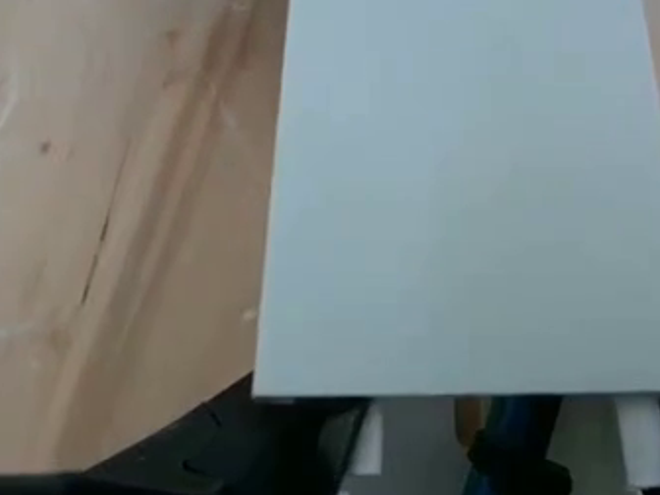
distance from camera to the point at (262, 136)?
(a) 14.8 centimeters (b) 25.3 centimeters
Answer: (a)
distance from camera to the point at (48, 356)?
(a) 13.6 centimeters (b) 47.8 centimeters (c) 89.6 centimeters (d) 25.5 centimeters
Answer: (a)
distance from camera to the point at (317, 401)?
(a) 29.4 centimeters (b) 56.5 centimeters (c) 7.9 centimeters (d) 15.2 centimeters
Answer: (c)
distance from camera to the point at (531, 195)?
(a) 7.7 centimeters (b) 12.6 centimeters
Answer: (a)
